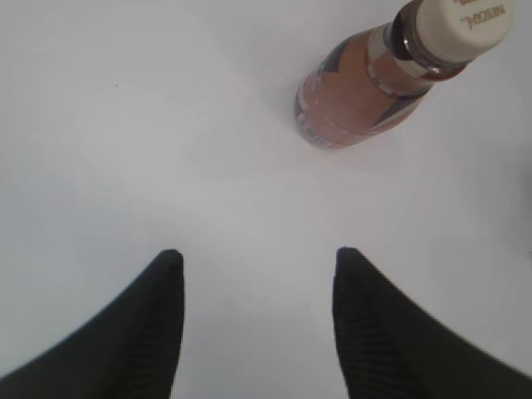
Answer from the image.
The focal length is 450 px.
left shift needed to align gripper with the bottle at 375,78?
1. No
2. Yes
1
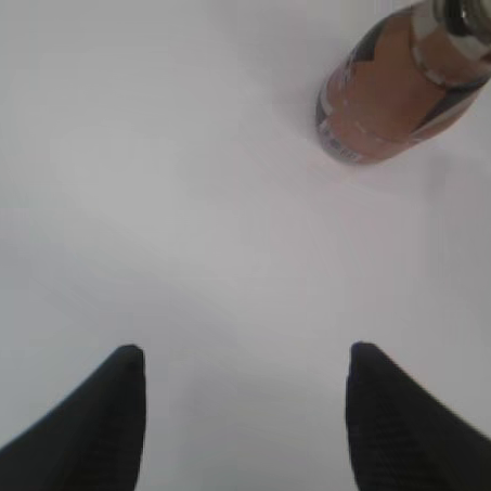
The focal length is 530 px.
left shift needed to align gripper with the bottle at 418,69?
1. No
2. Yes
1
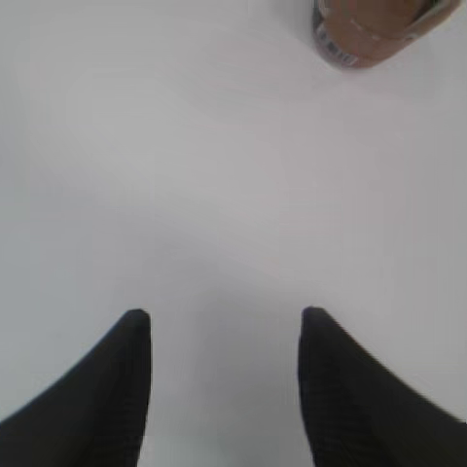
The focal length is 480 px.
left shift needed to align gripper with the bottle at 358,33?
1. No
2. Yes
1
